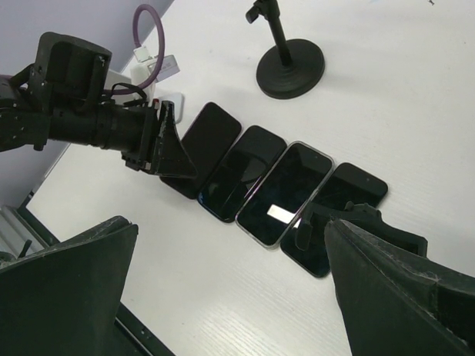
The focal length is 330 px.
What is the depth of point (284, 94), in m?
0.522
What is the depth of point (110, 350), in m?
0.477
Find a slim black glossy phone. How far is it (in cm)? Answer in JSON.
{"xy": [254, 154], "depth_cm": 50.2}
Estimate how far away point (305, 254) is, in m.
0.420
